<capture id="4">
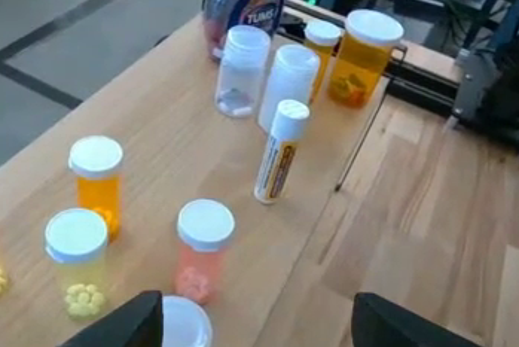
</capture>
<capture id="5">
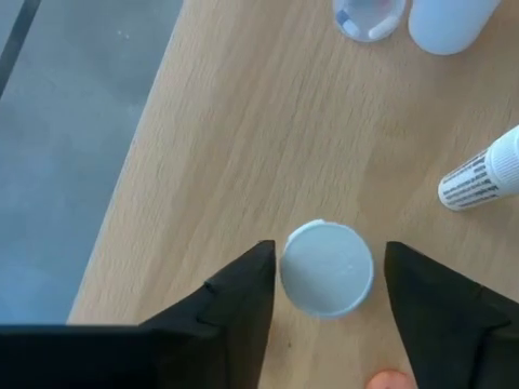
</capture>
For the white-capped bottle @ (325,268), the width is 0.026 m.
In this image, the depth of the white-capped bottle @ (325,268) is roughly 0.095 m.
